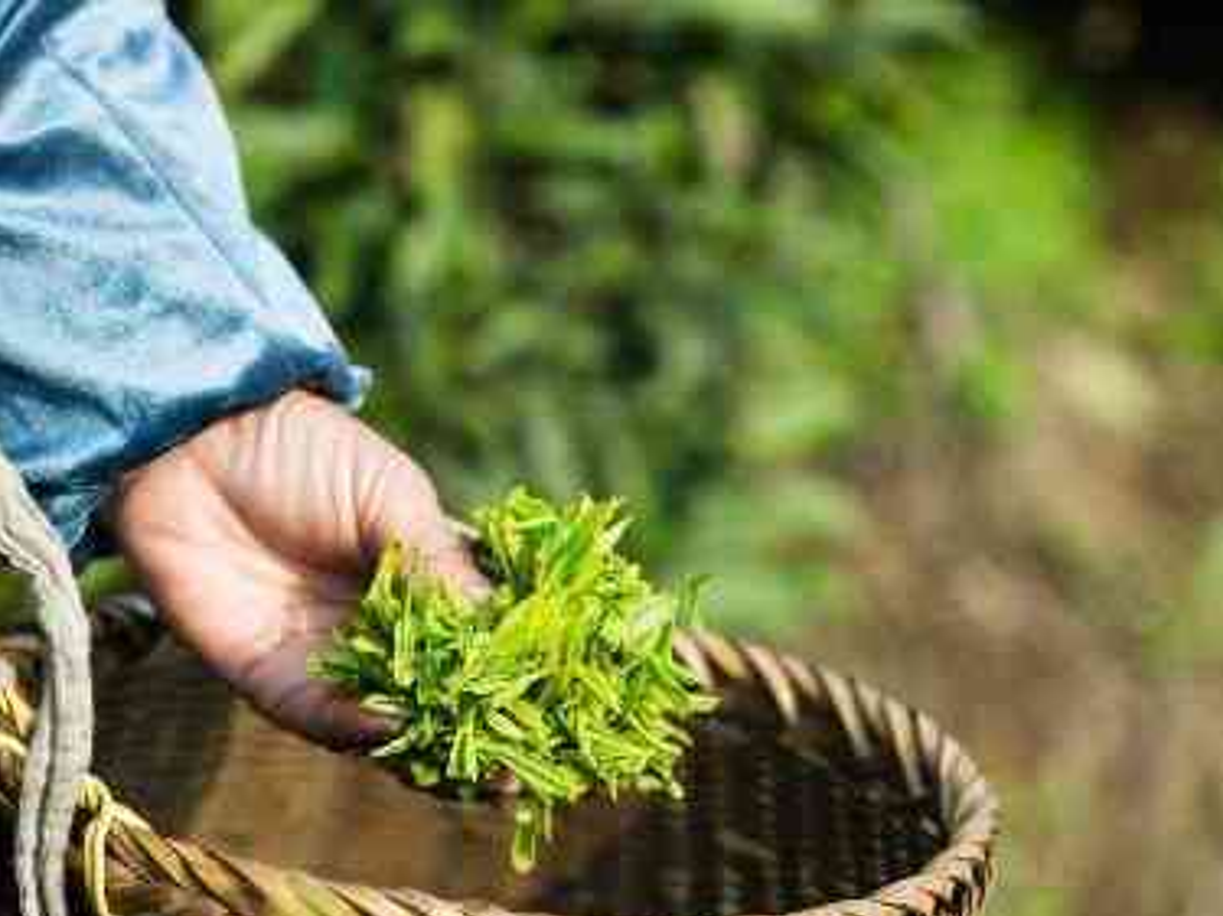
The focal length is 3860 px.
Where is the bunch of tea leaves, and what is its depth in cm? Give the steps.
Position in the image: (526, 666)
Edge pixels: (334, 647), (696, 682)
Apparent size = sqrt((696 - 334)**2 + (682 - 647)**2) = 364 px
Actual size ~ 10.1 cm
Distance from the camera = focal length * actual size / apparent size = 3860 * 10.1 / 364 = 107.1 cm
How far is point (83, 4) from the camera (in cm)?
105.4
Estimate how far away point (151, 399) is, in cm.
106.6
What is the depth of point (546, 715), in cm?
106.4
